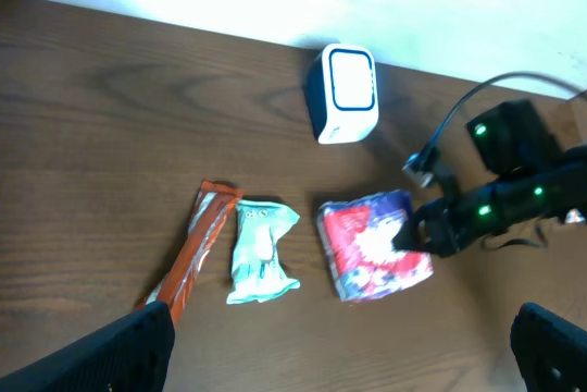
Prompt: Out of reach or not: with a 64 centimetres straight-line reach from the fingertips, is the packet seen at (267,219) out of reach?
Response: No

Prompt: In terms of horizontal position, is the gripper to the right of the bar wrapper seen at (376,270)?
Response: No

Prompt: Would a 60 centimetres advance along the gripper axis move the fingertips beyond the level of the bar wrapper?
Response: Yes

